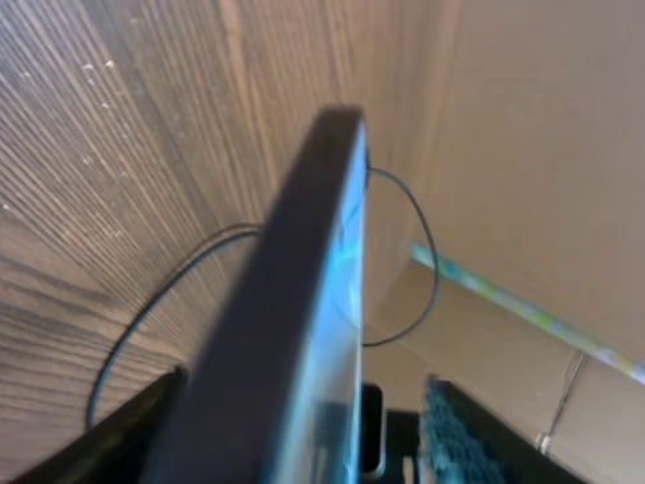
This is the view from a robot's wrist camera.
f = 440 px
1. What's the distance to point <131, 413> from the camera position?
Approximately 7.2 centimetres.
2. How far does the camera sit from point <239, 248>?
Approximately 38.2 centimetres.
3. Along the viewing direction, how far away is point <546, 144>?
Approximately 66.3 centimetres.
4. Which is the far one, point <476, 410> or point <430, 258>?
Point <430, 258>.
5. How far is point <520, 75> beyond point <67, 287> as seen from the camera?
Approximately 36.0 centimetres.
